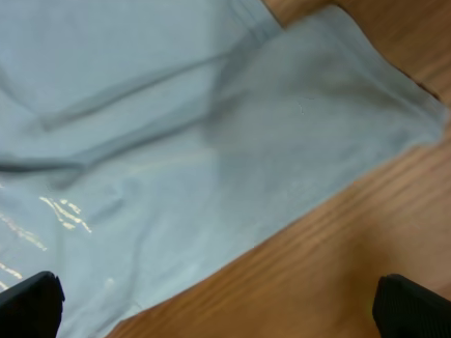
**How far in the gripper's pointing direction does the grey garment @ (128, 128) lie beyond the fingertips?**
0.155 meters.

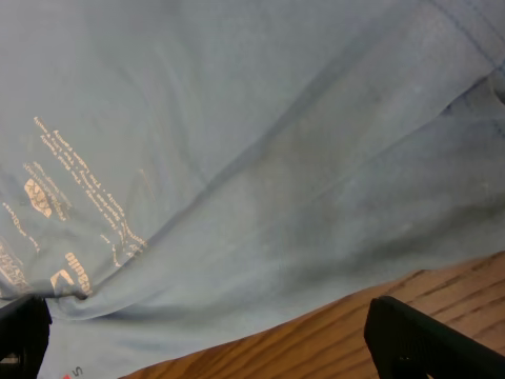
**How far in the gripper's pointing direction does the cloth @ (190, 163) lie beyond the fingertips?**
0.137 meters.

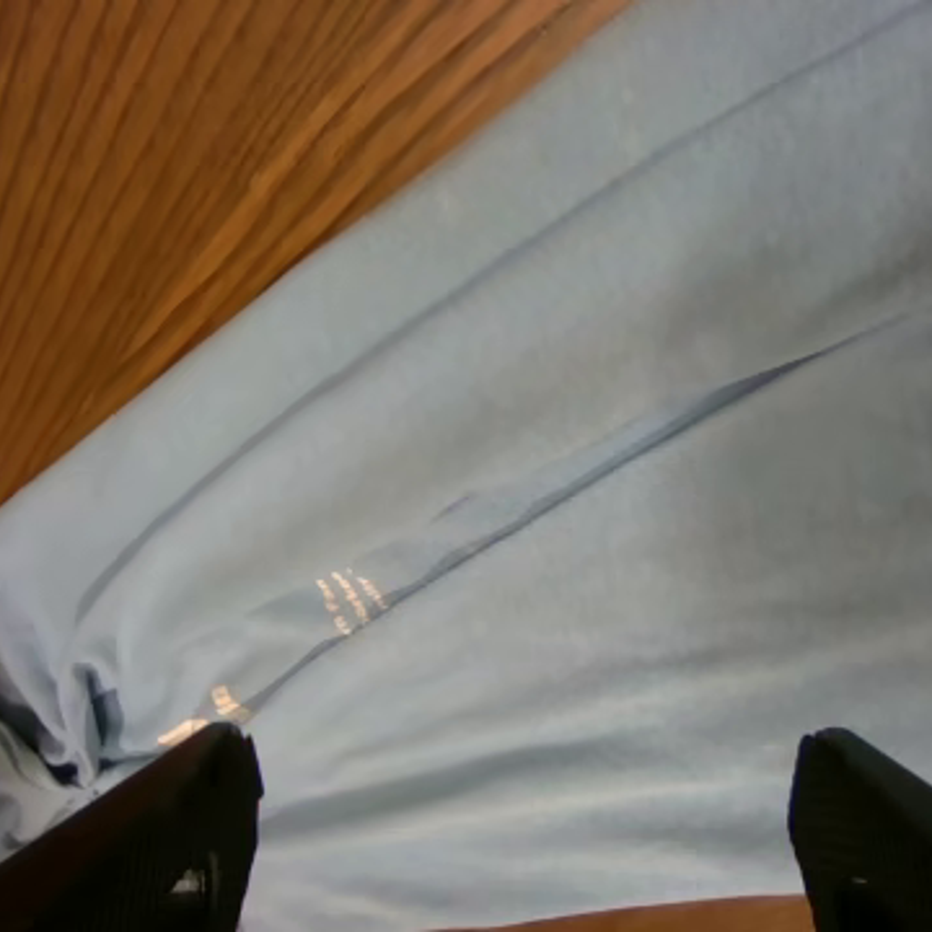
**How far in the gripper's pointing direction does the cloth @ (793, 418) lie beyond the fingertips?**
0.112 meters.

